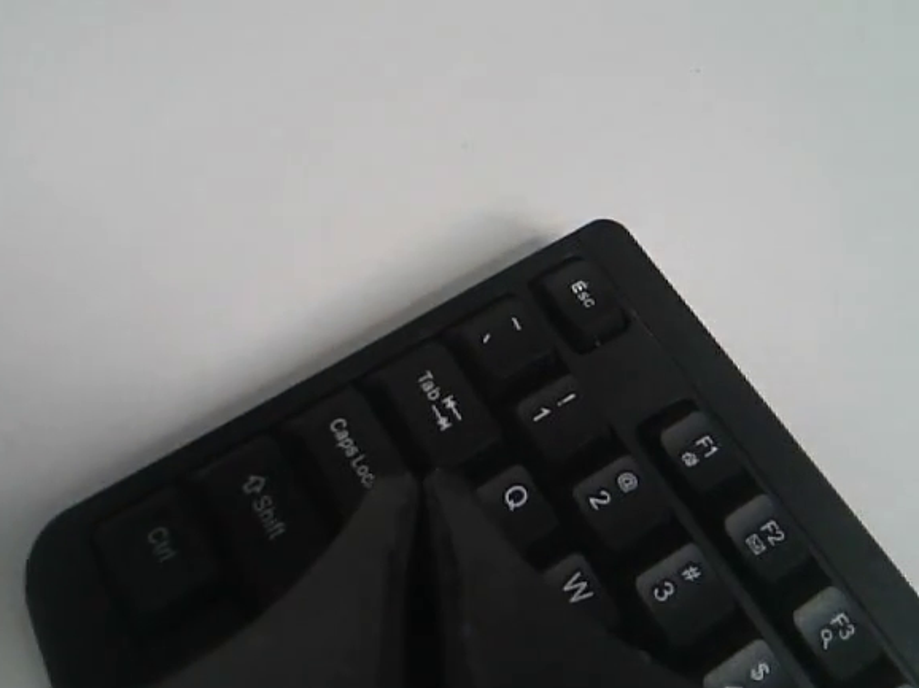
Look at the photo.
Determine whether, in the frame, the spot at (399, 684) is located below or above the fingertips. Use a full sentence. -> In the frame, the spot at (399, 684) is below the fingertips.
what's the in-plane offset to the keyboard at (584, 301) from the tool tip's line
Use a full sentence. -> Aligning the claw with the keyboard at (584, 301) in the gripper's frame takes 3.5 centimeters to the right and 2.7 centimeters up.
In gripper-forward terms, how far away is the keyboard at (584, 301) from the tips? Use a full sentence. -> For the fingertips to be even with the keyboard at (584, 301), the arm must advance 5.4 centimeters.
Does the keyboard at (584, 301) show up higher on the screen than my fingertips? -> Yes.
